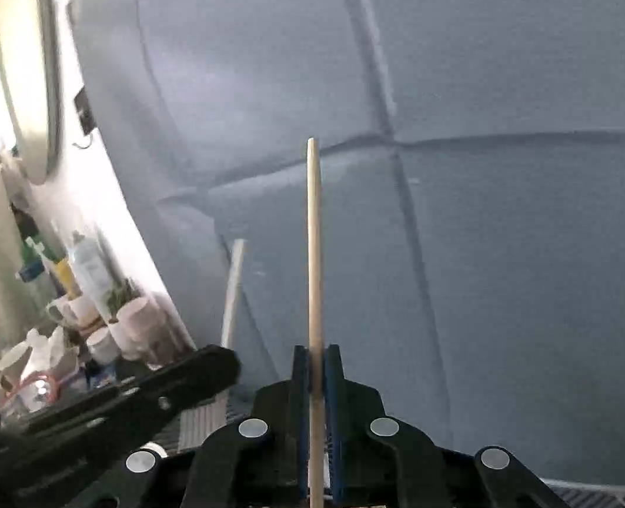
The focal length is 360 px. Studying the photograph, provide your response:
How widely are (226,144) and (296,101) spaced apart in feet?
0.27

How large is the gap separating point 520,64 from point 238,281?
0.31 metres

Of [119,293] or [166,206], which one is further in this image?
[119,293]

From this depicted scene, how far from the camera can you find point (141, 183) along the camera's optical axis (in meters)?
0.39

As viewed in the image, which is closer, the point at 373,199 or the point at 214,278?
the point at 373,199

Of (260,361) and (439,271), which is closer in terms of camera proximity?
(439,271)

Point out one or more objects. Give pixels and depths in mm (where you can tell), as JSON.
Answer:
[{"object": "white stick", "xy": [234, 281], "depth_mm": 365}, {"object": "wooden chopstick", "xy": [314, 241]}]

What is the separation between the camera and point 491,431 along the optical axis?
258mm

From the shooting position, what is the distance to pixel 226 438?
74mm

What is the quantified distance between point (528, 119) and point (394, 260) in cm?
12.5

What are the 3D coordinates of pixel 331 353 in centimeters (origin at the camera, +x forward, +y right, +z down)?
(11.8, 0.6, 3.3)

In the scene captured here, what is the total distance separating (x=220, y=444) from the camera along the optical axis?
7.2 cm

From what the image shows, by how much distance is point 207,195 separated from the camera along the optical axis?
32.3 cm

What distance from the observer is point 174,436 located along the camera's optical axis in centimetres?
45.9

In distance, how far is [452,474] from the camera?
2.63 inches

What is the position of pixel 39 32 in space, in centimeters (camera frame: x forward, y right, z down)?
(35.0, -40.8, -34.1)

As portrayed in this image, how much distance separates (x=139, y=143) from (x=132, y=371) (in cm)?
36.7

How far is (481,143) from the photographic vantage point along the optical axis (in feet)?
0.55
